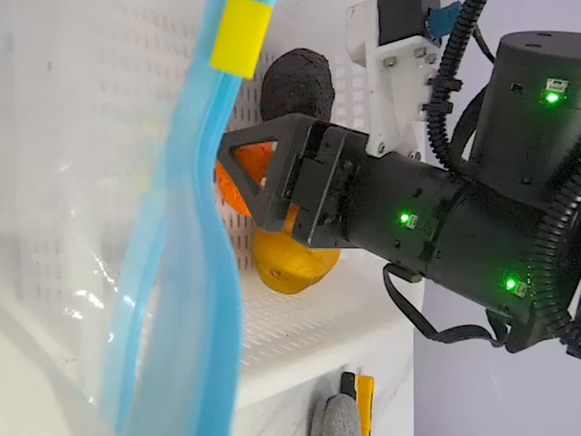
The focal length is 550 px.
* **the surface at [297, 299] camera range (centimeters):** 45.2
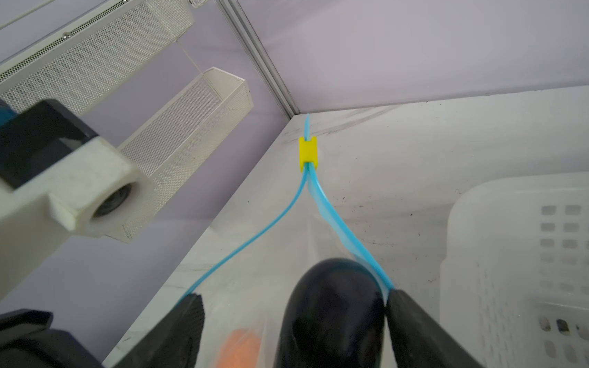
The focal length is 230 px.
* **the surface at [74, 290] camera range (centimeters):** 43.7
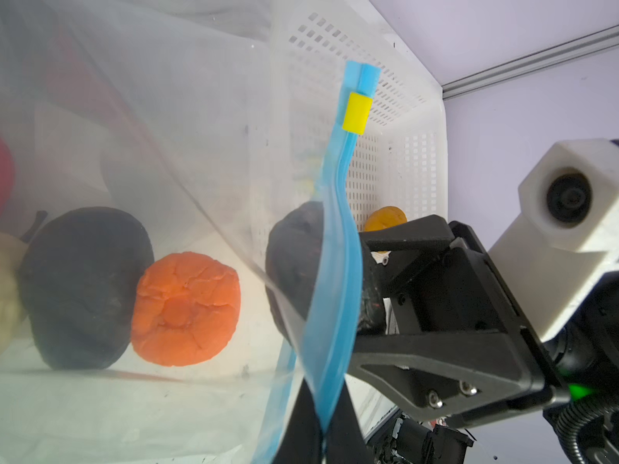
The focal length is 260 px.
* **the surface at [565, 162] camera range (centimeters):** 9.2
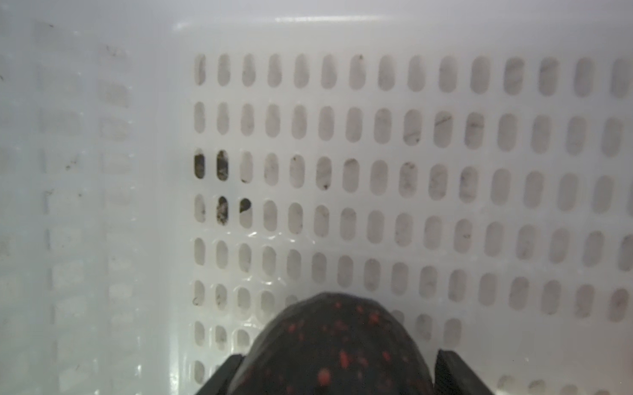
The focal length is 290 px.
* **the surface at [85, 15] camera range (centimeters):** 9.1
